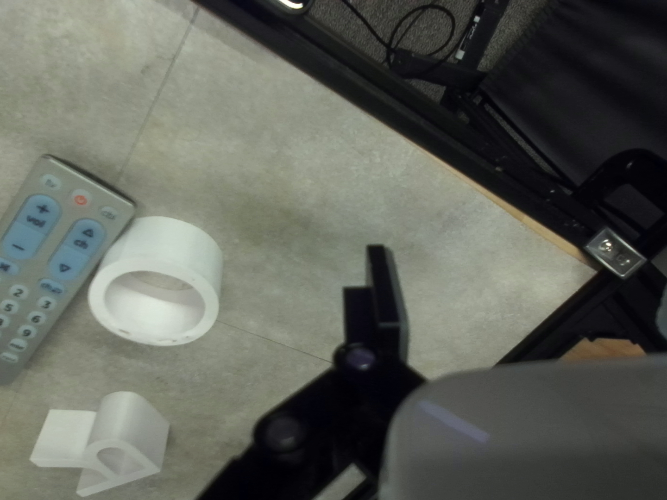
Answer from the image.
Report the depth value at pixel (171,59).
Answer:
Around 23.7 cm.
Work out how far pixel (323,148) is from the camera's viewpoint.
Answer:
It's about 26.9 cm away.
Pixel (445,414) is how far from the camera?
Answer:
I'd say 7.4 cm.
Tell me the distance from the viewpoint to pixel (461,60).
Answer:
Estimated at 121.9 cm.
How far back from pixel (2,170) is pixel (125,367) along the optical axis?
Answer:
Pixel (125,367) is 9.1 cm farther back.
